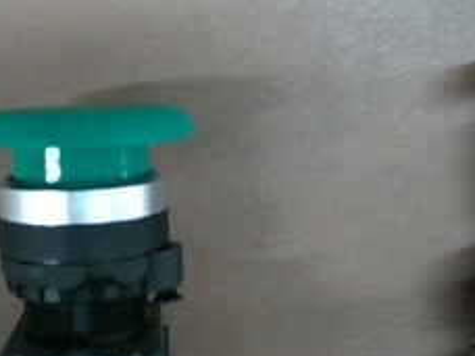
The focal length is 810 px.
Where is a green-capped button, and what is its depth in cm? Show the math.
Position in the image: (67, 146)
Edge pixels: (79, 109), (79, 188)
Size in the image = 188 - 109 = 79 px
True size: about 1.3 cm
Depth = focal length * true size / size in the image = 810 * 1.3 / 79 = 13.3 cm
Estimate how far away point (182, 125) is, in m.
0.133
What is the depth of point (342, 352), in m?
0.167
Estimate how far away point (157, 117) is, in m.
0.131
